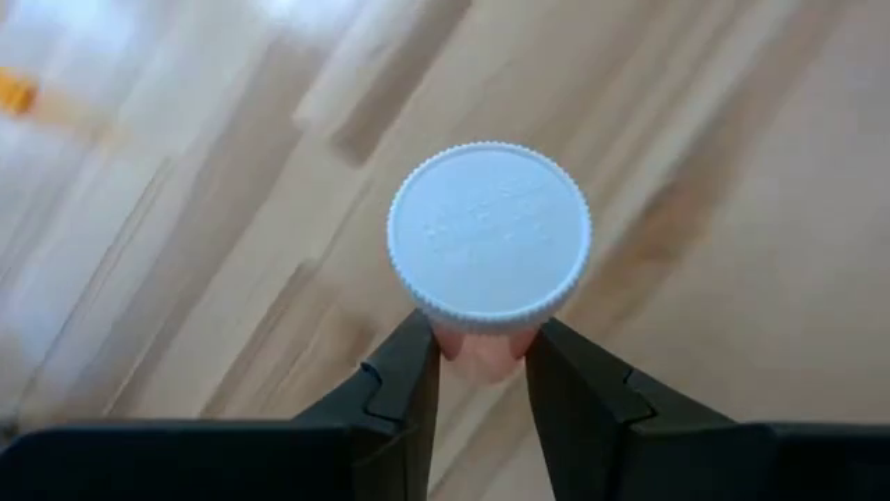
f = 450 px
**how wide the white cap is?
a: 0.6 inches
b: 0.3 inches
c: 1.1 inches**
c: 1.1 inches

